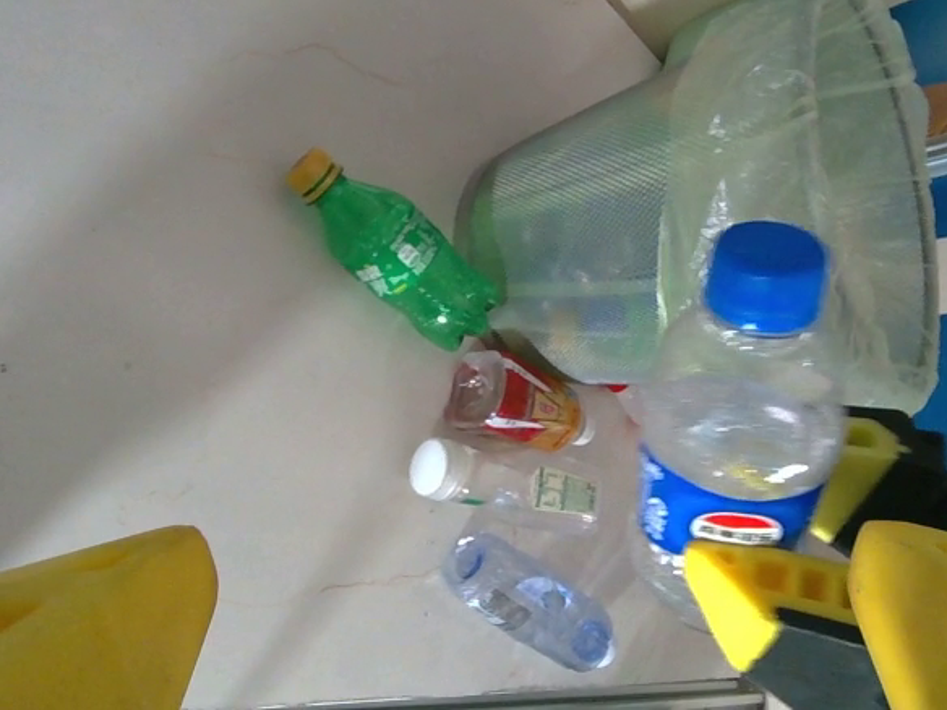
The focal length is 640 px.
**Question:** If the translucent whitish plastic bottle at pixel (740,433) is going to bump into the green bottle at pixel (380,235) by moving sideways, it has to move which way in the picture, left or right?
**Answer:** left

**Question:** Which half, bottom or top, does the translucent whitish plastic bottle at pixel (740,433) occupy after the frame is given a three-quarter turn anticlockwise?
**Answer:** bottom

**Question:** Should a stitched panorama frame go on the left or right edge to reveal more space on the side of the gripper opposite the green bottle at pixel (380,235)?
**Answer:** right

